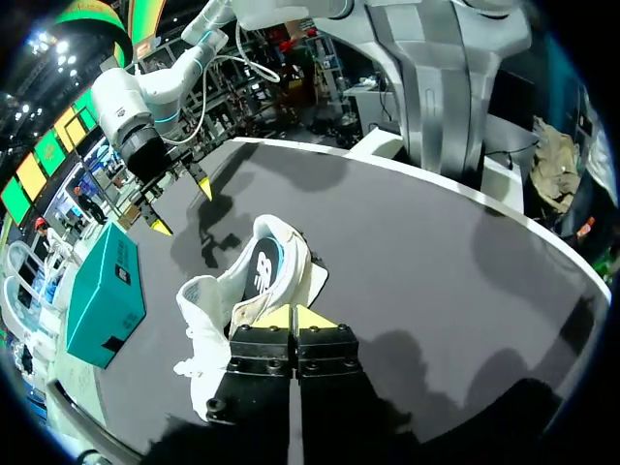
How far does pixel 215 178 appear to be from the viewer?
0.65 meters

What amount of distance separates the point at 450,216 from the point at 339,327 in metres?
0.32

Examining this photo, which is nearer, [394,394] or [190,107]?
[394,394]

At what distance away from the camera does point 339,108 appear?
2142 mm

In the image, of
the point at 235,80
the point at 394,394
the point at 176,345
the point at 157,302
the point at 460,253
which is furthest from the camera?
the point at 235,80

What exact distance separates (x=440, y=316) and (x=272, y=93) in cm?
306.1

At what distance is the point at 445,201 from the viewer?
1.001 feet

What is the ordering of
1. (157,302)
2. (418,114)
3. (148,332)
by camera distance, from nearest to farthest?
(148,332), (157,302), (418,114)

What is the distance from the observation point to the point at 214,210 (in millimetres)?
512

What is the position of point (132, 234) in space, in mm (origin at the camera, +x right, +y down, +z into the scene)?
(-738, 12, 657)

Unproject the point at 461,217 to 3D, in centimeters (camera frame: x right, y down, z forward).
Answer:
(27.1, -2.5, 27.4)

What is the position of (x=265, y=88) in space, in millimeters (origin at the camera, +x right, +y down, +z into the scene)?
(-520, -1986, 2307)

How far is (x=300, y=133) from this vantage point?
2.50 m

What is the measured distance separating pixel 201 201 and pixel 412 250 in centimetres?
57.7

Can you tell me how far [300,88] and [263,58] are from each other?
119.0cm

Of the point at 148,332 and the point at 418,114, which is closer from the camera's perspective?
the point at 148,332

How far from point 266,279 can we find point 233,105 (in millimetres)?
2556

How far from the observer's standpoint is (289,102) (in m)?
2.59

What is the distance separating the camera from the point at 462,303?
19.7 cm

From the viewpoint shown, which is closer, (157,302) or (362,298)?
(362,298)

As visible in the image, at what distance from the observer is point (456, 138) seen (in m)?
0.46

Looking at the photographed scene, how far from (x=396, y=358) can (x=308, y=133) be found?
2.66 meters

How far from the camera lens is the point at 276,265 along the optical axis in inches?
8.84
